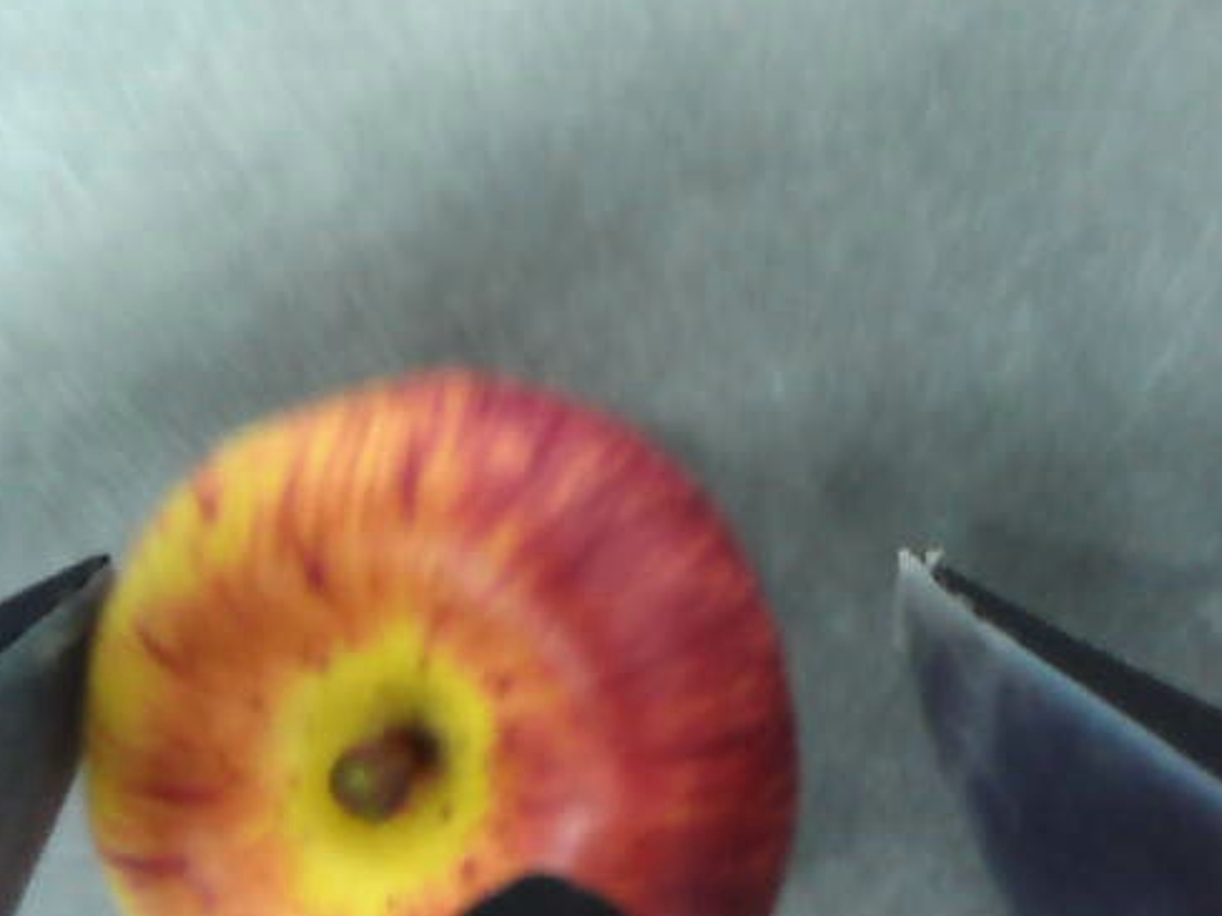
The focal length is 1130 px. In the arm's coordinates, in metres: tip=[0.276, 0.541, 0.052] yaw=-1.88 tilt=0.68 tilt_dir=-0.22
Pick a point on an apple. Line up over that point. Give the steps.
Apple: at (455, 698)
Spot straight below the gripper: (523, 586)
Gap right in the image ≈ -0.003 m
Gap up in the image ≈ -0.014 m
Image right, in the arm's axes = (cos(yaw), sin(yaw)) = (cos(-1.88), sin(-1.88)) = (-0.304, -0.953)
Image up, in the arm's axes = (-sin(yaw), cos(yaw)) = (0.953, -0.304)
Move = gap right × image right + gap up × image up = -0.003 × (-0.304, -0.953) + (-0.014) × (0.953, -0.304) = (-0.012, 0.007) m
Target = tip + move = (0.276, 0.541) + (-0.012, 0.007) = (0.264, 0.548) m
Distance to move = √((-0.012)² + 0.007²) = 0.014 m
Lined up to begin with (within 0.02 m)? 0.014 < 0.02, so yes
